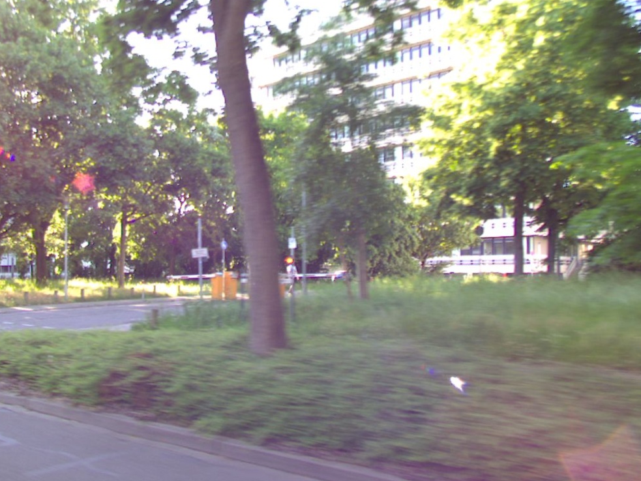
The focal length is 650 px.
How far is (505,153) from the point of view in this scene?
2219 centimetres

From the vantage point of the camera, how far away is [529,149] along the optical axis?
21.2 metres

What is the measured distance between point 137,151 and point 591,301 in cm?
2008

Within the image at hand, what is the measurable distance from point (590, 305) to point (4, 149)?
19.2 metres

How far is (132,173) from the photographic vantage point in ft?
85.9

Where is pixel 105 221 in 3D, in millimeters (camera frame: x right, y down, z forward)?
(-22220, -1922, 64872)

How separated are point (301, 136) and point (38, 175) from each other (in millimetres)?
24311

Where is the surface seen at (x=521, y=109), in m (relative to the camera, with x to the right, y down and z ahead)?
(5.85, -3.78, 20.75)

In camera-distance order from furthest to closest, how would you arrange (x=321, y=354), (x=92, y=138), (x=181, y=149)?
1. (x=181, y=149)
2. (x=92, y=138)
3. (x=321, y=354)

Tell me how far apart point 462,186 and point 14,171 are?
649 inches

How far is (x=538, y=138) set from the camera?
23.7 meters

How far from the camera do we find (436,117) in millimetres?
14179

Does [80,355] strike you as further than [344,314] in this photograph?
No

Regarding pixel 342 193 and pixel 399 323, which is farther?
pixel 342 193

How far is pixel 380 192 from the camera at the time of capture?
1512cm

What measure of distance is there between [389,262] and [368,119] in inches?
1238

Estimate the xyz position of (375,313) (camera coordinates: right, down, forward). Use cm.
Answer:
(106, 141, 1318)

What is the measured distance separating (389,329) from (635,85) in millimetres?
5257

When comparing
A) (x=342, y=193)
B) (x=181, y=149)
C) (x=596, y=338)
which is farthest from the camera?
(x=181, y=149)

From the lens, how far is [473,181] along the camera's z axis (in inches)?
892

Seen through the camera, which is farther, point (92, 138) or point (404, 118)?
point (92, 138)

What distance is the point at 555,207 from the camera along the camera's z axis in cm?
3110

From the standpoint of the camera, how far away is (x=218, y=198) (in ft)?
122
